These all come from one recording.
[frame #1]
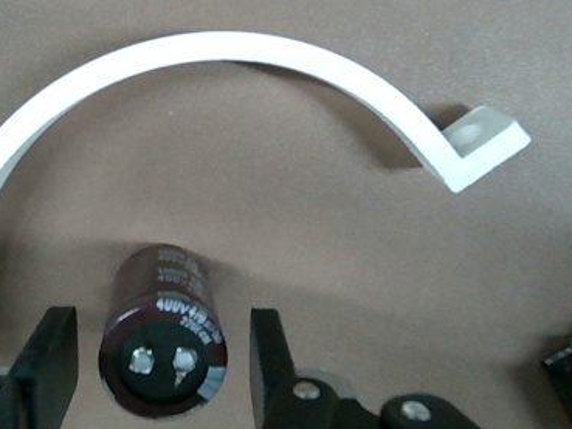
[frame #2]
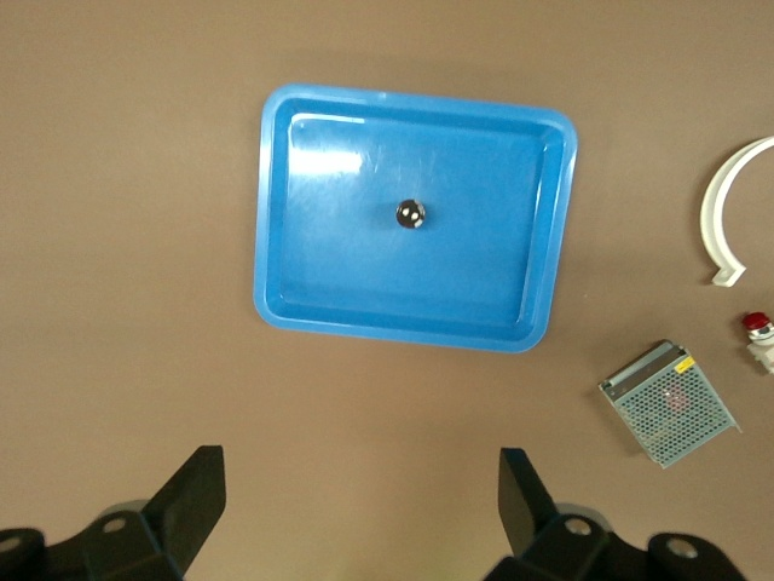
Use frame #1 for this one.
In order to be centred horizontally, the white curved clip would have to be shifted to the right.
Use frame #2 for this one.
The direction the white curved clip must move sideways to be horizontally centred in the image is left.
